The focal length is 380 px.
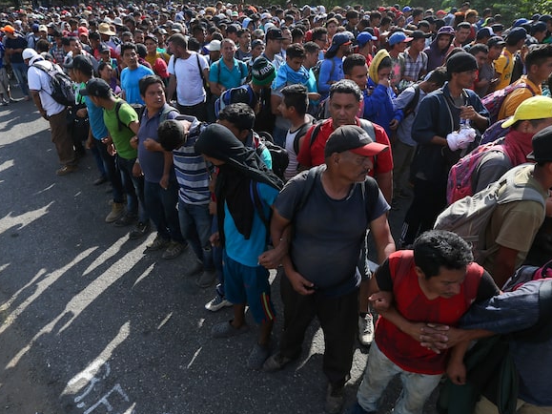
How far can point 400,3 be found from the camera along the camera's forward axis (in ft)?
80.9

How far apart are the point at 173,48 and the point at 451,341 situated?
5842mm

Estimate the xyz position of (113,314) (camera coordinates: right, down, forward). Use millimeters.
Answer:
(-1654, 1097, 3786)

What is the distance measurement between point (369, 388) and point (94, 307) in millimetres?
2871

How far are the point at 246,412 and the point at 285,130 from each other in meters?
3.26

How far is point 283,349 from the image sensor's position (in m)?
3.03

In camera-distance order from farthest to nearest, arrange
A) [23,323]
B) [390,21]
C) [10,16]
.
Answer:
[10,16] → [390,21] → [23,323]

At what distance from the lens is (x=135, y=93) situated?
223 inches

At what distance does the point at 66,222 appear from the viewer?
5.46 m

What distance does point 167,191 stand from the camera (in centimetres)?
419

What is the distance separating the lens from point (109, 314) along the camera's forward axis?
12.4ft

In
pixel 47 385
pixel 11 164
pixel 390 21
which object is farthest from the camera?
pixel 390 21

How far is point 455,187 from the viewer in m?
3.01

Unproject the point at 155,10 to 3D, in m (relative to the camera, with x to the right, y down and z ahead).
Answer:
(-6.52, -10.61, 20.87)

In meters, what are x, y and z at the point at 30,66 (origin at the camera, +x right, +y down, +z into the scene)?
(-3.97, -2.26, 6.13)

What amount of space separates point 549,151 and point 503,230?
1.61ft

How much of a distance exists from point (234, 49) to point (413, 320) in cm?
523

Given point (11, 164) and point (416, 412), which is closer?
point (416, 412)

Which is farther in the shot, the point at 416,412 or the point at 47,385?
the point at 47,385

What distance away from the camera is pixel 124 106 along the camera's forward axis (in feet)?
14.7

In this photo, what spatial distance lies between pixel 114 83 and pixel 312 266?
614 centimetres

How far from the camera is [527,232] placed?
7.35ft

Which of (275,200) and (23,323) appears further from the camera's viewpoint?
(23,323)
